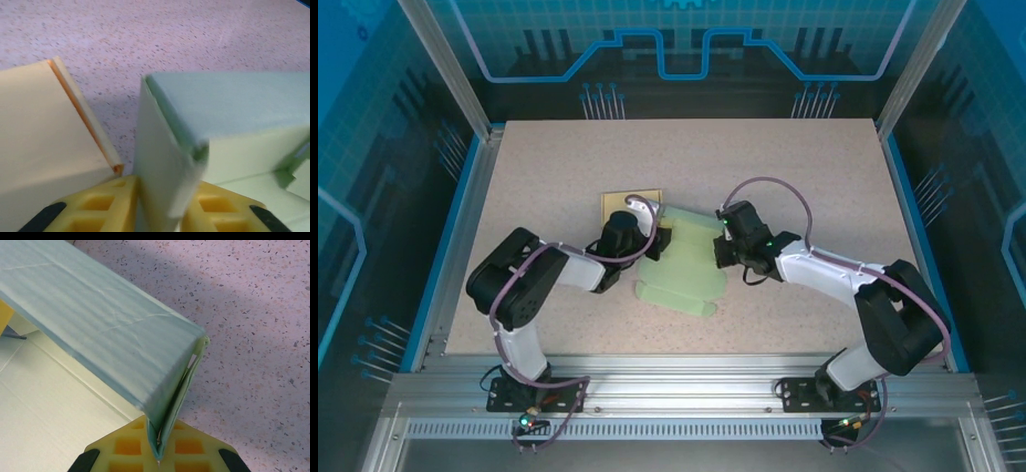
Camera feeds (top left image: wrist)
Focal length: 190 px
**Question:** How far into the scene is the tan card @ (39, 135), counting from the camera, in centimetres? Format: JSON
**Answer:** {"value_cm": 10.3}

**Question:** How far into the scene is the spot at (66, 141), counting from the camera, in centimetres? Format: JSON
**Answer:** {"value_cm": 10.4}

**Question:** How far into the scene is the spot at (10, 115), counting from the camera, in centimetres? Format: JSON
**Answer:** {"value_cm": 10.6}

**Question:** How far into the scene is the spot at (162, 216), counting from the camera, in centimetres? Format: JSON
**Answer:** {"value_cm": 6.8}

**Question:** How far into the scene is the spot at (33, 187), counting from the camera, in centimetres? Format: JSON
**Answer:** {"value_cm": 8.9}

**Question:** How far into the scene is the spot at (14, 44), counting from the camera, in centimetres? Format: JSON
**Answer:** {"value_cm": 19.5}

